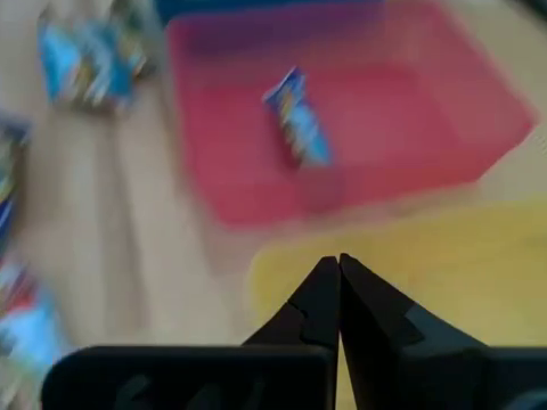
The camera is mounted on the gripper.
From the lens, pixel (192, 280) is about 256 millimeters away.
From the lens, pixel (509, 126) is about 267 millimeters away.
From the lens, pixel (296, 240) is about 273 millimeters away.
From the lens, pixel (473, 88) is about 301 millimeters away.
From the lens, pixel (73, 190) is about 294 millimeters away.
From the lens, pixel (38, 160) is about 309 millimeters away.
